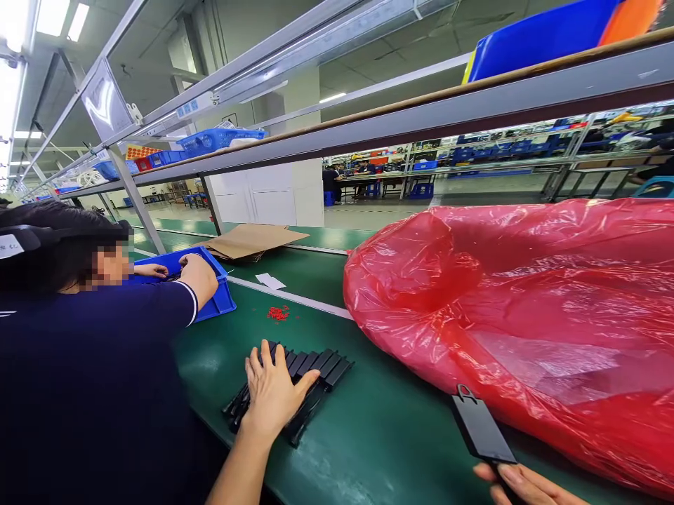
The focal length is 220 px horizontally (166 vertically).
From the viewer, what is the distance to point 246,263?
0.962 metres

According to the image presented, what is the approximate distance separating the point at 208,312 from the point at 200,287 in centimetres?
20.4

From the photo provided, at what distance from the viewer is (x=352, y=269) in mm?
635

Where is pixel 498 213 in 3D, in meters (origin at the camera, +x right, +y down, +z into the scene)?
(0.370, -0.131, 0.757)

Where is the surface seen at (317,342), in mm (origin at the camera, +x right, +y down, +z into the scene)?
(-46, 272, 524)

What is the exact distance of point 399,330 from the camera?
0.480 metres

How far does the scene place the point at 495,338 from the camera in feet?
1.809

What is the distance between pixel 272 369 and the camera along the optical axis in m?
0.386

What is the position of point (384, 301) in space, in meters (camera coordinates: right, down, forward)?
(0.086, 0.136, 0.538)

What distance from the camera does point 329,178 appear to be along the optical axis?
521.8cm

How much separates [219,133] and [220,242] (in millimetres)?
655

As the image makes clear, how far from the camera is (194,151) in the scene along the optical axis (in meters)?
0.648

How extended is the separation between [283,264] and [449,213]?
2.037ft

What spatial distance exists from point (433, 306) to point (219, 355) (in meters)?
0.460

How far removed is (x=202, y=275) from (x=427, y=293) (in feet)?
1.456

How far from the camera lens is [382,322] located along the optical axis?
0.491 metres

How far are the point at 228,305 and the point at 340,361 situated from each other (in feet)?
1.119

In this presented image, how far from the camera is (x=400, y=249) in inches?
24.95
